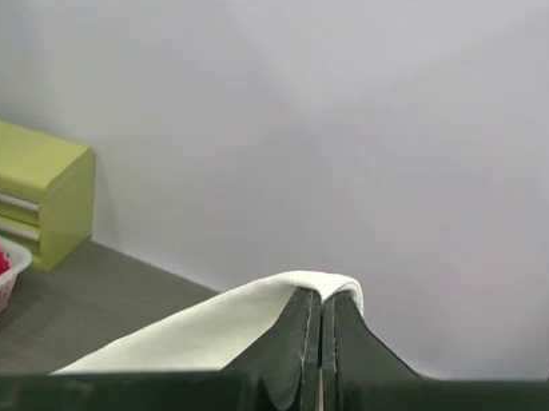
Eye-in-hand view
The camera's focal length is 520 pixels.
The distance from the camera to point (x=55, y=195) comes out to 0.946 metres.
As for point (x=247, y=86) and point (x=114, y=219), the farther away is point (x=114, y=219).
The Euclidean distance from point (x=247, y=86) to point (x=78, y=55) measures 0.318 metres.
From the lens, point (x=78, y=55) is about 0.963 metres away.
The z-distance from the camera to point (x=4, y=340) is 0.843 metres.
From where the picture was taken, point (x=494, y=160) is about 0.770 metres away.
From the viewpoint of this photo, point (x=180, y=135) is 0.952 metres away.
